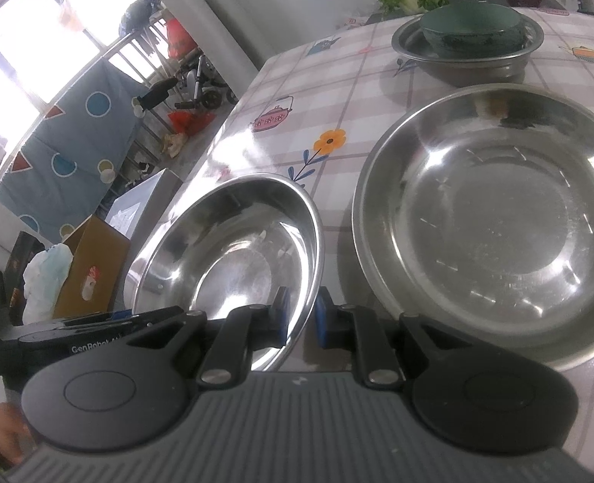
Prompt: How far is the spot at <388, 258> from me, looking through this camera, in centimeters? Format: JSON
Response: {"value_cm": 15.6}

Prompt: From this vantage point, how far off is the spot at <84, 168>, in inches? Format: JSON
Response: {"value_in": 73.0}

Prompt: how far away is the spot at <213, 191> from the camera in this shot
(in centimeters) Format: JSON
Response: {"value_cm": 22.6}

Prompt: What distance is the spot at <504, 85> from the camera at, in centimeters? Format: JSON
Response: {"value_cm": 15.0}

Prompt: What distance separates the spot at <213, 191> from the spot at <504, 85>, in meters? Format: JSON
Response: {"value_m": 0.246}

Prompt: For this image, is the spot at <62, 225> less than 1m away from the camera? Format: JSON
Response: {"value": false}

